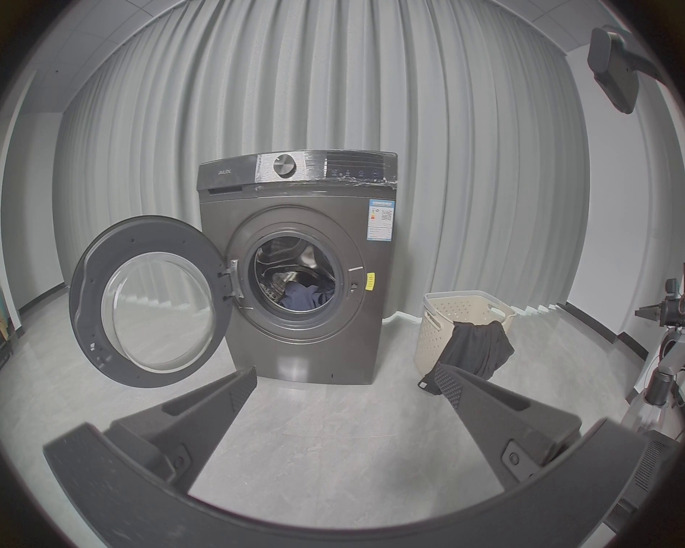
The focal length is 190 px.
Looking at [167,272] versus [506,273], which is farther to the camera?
[506,273]

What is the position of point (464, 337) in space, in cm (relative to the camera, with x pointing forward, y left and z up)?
(54.4, -40.7, -21.2)

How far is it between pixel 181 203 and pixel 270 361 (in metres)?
1.12

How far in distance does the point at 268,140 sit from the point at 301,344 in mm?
1069

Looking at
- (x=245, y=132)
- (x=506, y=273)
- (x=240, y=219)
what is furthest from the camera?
(x=506, y=273)

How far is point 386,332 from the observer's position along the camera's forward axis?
1.08 meters

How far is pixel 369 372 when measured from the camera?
2.223 ft

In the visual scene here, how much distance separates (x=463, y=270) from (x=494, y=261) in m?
0.26

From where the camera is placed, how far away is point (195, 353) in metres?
0.43

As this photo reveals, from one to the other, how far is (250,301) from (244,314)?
65 mm

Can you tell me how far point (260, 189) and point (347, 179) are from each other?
23.6 cm

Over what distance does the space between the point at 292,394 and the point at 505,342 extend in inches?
33.93

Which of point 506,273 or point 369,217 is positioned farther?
point 506,273

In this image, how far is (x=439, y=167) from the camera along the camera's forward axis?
2.943 ft

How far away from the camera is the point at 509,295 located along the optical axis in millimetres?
1177

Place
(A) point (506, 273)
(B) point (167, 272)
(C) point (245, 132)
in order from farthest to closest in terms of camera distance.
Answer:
(A) point (506, 273) > (C) point (245, 132) > (B) point (167, 272)

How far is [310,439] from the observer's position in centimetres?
49.2

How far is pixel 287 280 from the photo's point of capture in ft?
2.87

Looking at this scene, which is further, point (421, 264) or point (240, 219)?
point (421, 264)

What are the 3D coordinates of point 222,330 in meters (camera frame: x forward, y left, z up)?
(0.521, 0.382, -0.179)

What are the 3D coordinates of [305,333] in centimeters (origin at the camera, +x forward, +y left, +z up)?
(62.4, 12.8, -20.6)

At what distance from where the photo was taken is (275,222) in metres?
0.51

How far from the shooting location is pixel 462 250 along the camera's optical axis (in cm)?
106.9
